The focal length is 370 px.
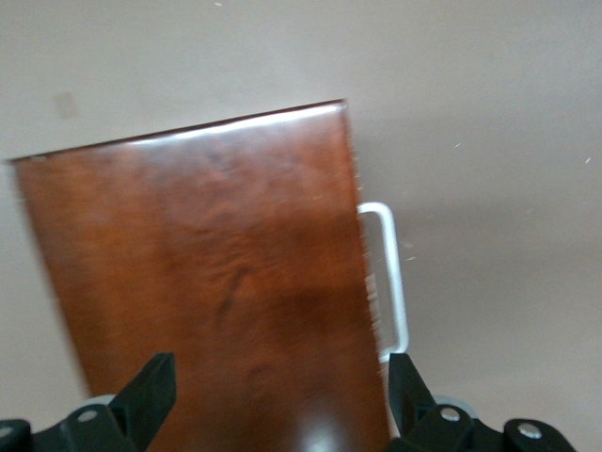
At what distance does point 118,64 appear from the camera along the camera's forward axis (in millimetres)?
450

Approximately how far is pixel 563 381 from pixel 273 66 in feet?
2.101

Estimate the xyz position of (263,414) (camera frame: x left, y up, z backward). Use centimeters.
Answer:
(3.6, -16.5, -32.4)

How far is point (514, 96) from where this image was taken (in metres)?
0.475

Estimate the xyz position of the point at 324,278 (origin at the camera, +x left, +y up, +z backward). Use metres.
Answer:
(-0.017, -0.040, -0.300)

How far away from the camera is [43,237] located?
28.3 cm

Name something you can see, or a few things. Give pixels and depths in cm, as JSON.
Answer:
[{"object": "handle", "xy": [394, 273], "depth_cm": 51.9}]

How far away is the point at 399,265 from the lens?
20.36 inches

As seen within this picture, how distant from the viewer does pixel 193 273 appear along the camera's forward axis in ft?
0.964

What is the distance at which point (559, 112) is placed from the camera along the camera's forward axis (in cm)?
48.1

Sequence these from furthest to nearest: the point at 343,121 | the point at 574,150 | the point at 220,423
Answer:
1. the point at 574,150
2. the point at 220,423
3. the point at 343,121

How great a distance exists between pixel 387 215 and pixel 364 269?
0.711 feet

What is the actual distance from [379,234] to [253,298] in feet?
0.844

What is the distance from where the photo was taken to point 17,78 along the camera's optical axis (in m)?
0.449

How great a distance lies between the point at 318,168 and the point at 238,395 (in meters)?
0.208

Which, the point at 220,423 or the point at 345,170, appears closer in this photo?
the point at 345,170

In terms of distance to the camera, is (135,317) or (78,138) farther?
(78,138)

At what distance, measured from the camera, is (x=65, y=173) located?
0.275m
